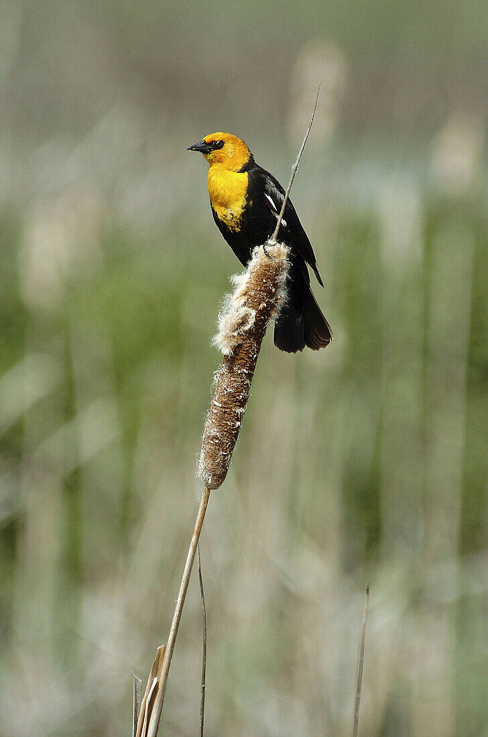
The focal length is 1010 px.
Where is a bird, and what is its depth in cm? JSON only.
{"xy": [255, 226], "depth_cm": 101.9}
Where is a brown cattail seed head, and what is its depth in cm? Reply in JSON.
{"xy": [240, 354], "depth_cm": 81.8}
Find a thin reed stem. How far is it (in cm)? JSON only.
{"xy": [293, 172], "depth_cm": 75.8}
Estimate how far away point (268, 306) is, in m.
0.825
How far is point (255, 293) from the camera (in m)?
0.827
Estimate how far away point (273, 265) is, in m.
0.838
